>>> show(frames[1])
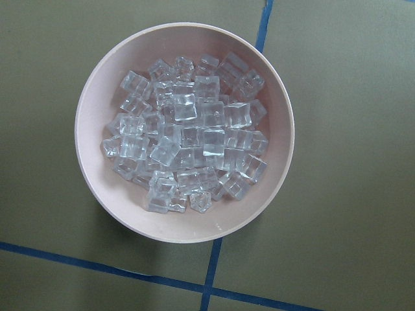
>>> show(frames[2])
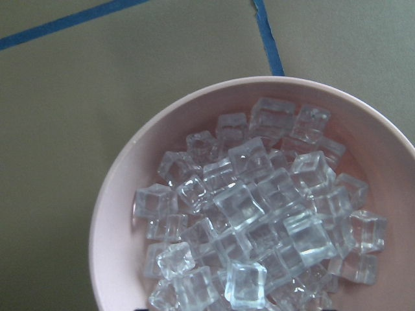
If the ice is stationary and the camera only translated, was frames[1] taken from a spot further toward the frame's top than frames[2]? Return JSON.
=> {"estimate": "no"}
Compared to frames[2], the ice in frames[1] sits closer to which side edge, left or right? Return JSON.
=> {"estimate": "right"}
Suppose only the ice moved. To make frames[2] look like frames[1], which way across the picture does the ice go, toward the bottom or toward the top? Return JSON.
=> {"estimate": "toward the top"}
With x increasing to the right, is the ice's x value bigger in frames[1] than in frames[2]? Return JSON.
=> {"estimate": "yes"}
